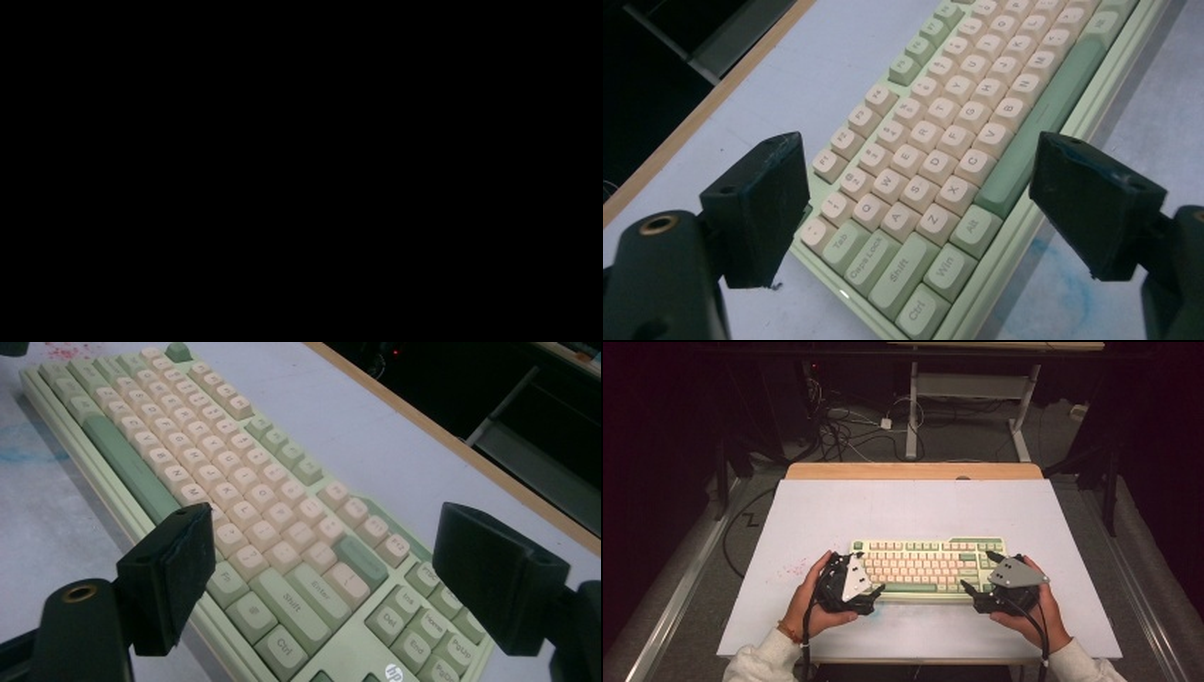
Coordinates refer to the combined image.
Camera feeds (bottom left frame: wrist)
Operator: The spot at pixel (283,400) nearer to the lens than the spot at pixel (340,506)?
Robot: No
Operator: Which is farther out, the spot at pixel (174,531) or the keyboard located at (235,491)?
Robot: Probably the keyboard located at (235,491).
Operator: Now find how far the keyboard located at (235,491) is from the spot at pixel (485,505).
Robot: They're about 29.0 centimetres apart.
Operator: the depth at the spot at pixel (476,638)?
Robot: About 18.5 centimetres.
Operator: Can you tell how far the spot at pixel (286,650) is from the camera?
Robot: Roughly 15.0 centimetres from the viewpoint.
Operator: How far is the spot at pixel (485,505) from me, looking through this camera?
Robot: The camera is 34.6 centimetres from the spot at pixel (485,505).
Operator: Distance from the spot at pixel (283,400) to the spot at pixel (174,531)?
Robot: Close to 31.3 centimetres.
